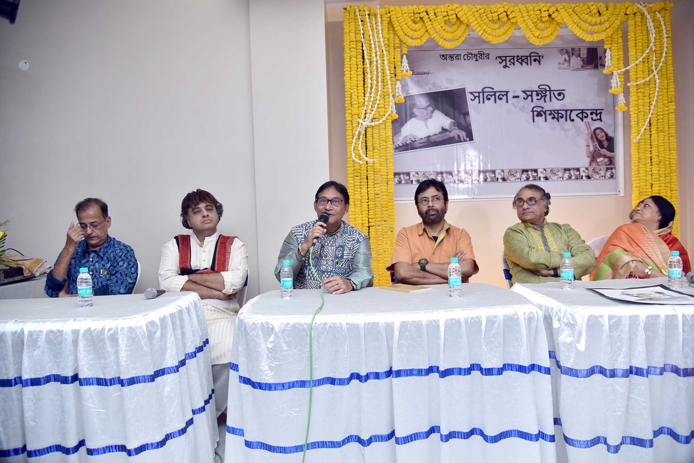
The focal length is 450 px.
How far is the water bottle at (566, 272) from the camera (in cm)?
217.8
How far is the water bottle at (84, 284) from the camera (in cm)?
201.6
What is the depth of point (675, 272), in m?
2.207
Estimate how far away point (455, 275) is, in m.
2.039
